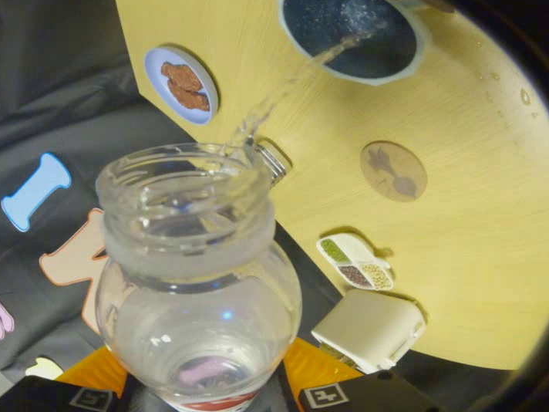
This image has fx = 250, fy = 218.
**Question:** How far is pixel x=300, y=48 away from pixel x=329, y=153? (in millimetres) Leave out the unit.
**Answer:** 217

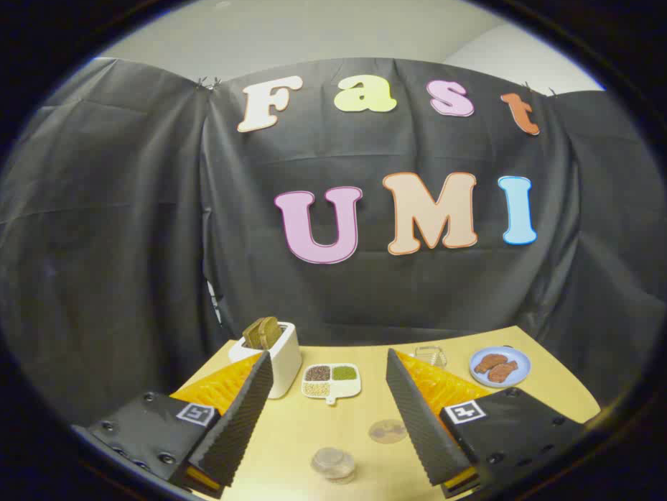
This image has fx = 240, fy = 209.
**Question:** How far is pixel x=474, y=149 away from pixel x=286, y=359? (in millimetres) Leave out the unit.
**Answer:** 970

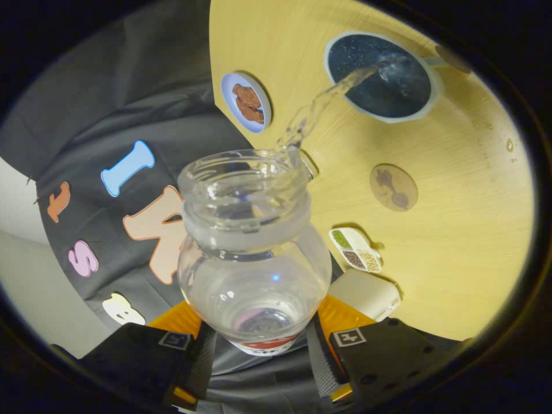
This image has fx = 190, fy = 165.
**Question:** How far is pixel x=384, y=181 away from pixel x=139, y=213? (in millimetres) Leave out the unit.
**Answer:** 778

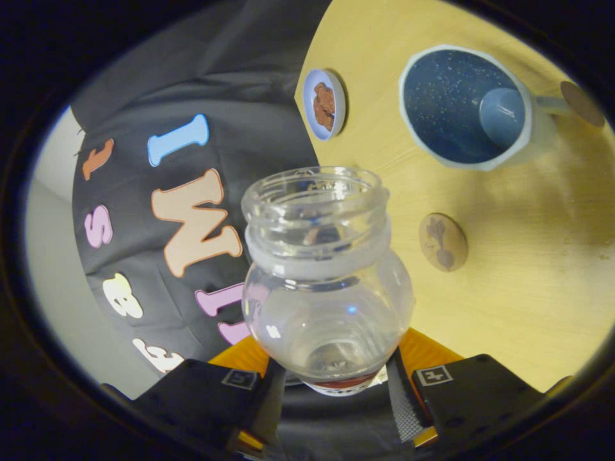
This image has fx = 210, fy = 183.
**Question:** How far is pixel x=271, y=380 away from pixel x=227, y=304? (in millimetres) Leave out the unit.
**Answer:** 687

